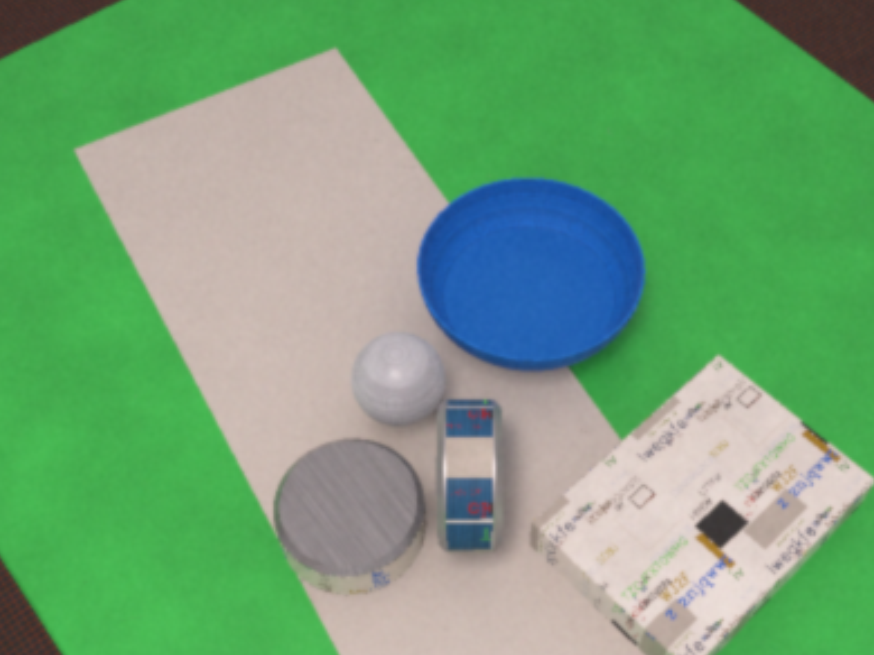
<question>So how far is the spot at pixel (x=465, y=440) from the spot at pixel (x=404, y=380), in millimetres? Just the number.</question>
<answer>76</answer>
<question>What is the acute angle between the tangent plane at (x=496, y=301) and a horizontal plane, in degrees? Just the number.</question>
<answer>0</answer>
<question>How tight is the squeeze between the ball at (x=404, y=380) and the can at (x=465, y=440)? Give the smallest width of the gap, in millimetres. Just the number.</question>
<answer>14</answer>
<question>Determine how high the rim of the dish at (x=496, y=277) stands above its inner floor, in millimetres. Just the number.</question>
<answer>33</answer>
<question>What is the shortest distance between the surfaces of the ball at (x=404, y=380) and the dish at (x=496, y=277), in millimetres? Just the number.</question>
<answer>13</answer>
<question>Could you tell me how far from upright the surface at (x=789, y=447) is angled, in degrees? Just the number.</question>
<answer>90</answer>
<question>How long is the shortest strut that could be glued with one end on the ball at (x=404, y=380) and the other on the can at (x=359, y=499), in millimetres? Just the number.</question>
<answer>17</answer>
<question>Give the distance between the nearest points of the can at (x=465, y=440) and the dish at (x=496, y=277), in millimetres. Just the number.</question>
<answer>38</answer>
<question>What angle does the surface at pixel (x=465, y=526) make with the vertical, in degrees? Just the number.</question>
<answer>23</answer>
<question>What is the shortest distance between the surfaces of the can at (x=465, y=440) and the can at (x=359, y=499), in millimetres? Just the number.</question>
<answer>8</answer>
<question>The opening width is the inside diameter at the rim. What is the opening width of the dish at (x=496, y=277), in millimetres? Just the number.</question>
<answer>140</answer>
